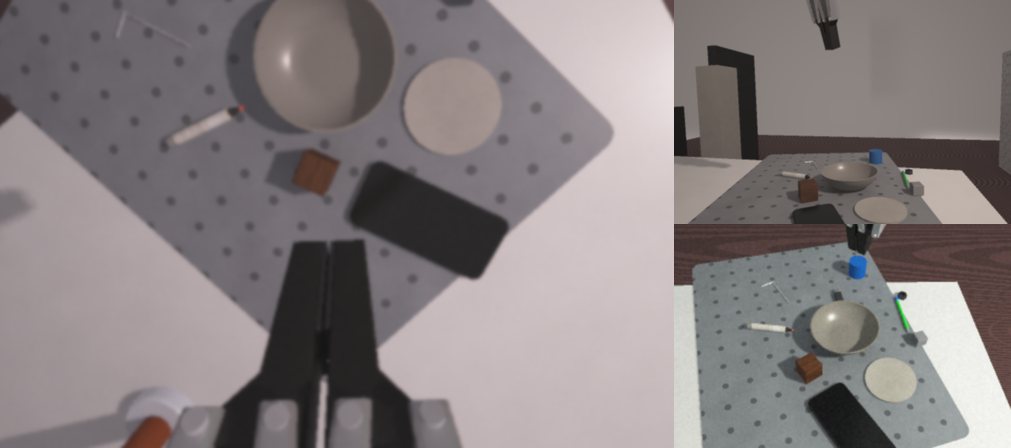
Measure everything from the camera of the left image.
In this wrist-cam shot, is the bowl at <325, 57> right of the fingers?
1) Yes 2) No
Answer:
2
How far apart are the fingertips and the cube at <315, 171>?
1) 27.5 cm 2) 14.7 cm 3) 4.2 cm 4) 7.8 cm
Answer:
1
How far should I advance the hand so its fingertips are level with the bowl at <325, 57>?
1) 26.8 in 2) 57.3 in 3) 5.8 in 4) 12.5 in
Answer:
4
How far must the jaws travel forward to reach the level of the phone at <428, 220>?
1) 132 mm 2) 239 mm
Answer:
2
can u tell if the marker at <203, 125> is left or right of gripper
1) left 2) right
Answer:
1
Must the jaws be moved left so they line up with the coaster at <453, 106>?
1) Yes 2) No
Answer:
2
